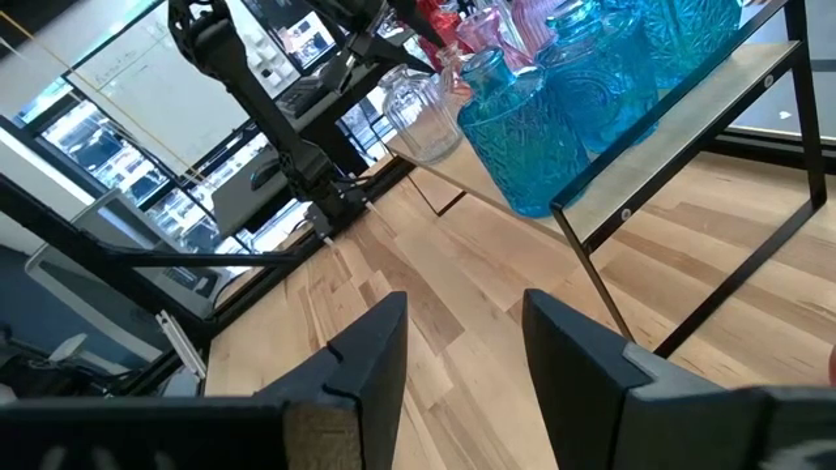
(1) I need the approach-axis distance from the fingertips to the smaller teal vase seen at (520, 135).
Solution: Something like 16.6 centimeters.
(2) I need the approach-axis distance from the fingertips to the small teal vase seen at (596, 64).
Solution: Something like 17.1 centimeters.
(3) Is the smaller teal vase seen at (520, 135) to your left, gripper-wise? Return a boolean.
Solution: False
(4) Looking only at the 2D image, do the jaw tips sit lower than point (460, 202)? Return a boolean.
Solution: True.
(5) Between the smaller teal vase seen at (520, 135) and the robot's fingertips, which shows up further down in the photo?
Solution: The robot's fingertips are further down in the photo.
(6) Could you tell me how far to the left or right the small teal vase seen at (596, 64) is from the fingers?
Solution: 8.8 centimeters right.
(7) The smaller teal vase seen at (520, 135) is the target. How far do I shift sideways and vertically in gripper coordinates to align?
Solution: Move 4.5 centimeters right and 2.3 centimeters up.
